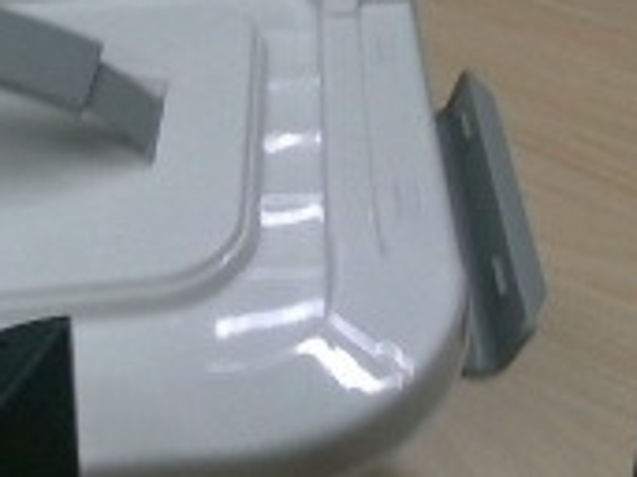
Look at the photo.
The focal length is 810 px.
Tell me how far into the scene pixel [221, 363] sits, measured from the camera.
(1) 14 cm (2) 7 cm (3) 3 cm
(1) 14 cm
which is nearer, pixel [568, 54] or pixel [556, 273]
(1) pixel [556, 273] (2) pixel [568, 54]
(1) pixel [556, 273]
From the camera, how far is pixel [165, 124]?
(1) 28 cm (2) 44 cm (3) 18 cm (4) 12 cm
(3) 18 cm
Need the closer of pixel [270, 13] and pixel [575, 426] to the camera.
(1) pixel [270, 13] (2) pixel [575, 426]
(1) pixel [270, 13]
I'd like the distance from the camera to pixel [590, 24].
(1) 43 cm (2) 68 cm (3) 27 cm (4) 17 cm
(1) 43 cm
